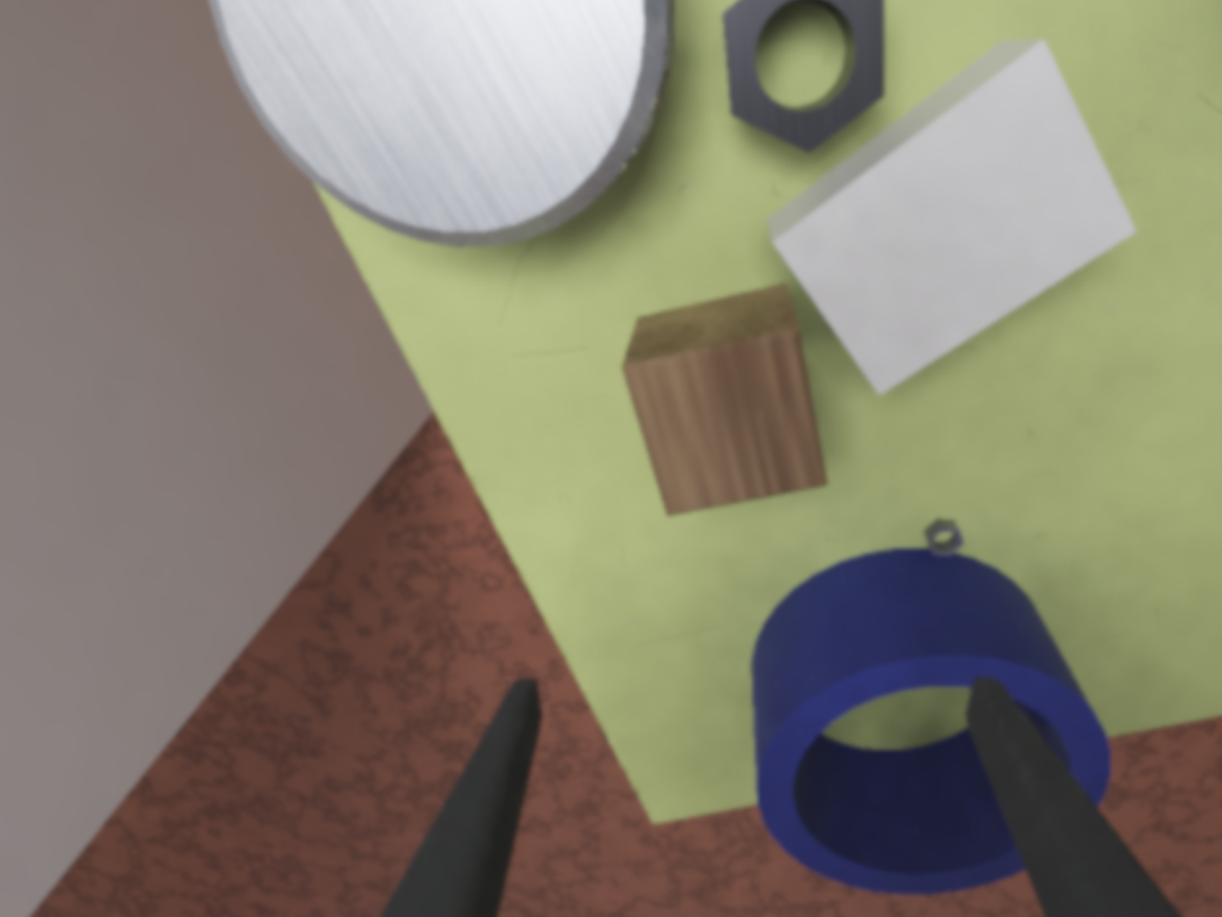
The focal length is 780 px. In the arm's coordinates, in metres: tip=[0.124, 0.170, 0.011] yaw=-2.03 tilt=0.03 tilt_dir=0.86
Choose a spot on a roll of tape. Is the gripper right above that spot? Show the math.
Roll of tape: pixel (923, 789)
Spot straight below the gripper: (745, 501)
Offset right in the image: about 0.063 m
Offset up in the image: about -0.123 m
Image right, in the arm's axes = (cos(yaw), sin(yaw)) = (cos(-2.03), sin(-2.03)) = (-0.443, -0.896)
Image up, in the arm's axes = (-sin(yaw), cos(yaw)) = (0.896, -0.443)
Move = offset right * image right + offset up * image up = 0.063 * (-0.443, -0.896) + (-0.123) * (0.896, -0.443) = (-0.138, -0.002) m
New position = tip + move = (0.124, 0.170) + (-0.138, -0.002) = (-0.014, 0.168) m
Length of the move = sqrt((-0.138)^2 + (-0.002)^2) = 0.138 m
Lined up (within 0.02 m)? 0.138 >= 0.02, so no
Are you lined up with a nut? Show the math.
Nut: pixel (949, 543)
Spot straight below the gripper: (745, 501)
Offset right in the image: about 0.062 m
Offset up in the image: about -0.034 m
Image right, in the arm's axes = (cos(yaw), sin(yaw)) = (cos(-2.03), sin(-2.03)) = (-0.443, -0.896)
Image up, in the arm's axes = (-sin(yaw), cos(yaw)) = (0.896, -0.443)
Move = offset right * image right + offset up * image up = 0.062 * (-0.443, -0.896) + (-0.034) * (0.896, -0.443) = (-0.058, -0.040) m
New position = tip + move = (0.124, 0.170) + (-0.058, -0.040) = (0.066, 0.130) m
Length of the move = sqrt((-0.058)^2 + (-0.040)^2) = 0.070 m
Lined up (within 0.02 m)? 0.070 >= 0.02, so no
